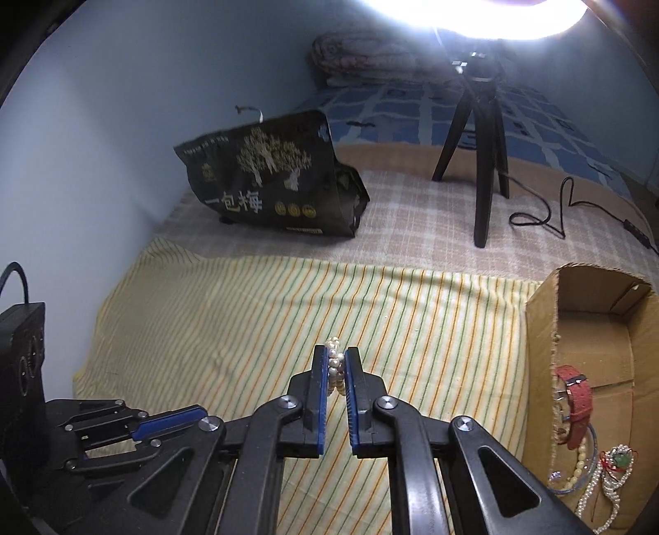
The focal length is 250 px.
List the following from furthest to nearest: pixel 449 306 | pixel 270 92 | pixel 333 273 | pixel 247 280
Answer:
pixel 270 92
pixel 247 280
pixel 333 273
pixel 449 306

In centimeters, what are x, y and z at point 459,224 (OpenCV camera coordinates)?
(14.8, -7.1, 26.0)

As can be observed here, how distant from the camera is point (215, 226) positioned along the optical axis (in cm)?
36.2

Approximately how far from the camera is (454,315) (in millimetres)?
201

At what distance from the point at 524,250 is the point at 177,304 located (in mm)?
423

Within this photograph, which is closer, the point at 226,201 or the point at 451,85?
the point at 226,201

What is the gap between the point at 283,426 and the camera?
0.233 ft

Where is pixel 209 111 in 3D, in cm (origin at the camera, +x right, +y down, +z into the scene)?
(-29.3, -41.8, 44.7)

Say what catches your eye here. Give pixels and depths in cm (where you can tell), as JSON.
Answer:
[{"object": "black printed bag", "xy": [271, 185], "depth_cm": 25.9}, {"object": "pearl bracelet", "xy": [335, 362]}, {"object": "red watch strap", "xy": [574, 407]}, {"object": "checked pink blanket", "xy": [412, 205], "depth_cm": 29.1}, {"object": "black tripod", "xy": [482, 164], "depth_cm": 19.8}, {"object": "bright ring light", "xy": [473, 16]}]

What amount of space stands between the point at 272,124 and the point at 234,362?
0.751ft

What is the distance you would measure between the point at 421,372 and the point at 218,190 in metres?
0.320

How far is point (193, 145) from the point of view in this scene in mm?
246

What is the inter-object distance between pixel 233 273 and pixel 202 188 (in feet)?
0.459

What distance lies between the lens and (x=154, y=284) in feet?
1.052

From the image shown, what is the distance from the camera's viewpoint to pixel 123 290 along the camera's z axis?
333mm

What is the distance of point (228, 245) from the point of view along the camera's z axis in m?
0.326

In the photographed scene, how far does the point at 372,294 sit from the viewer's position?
0.233m

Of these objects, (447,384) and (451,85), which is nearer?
(447,384)
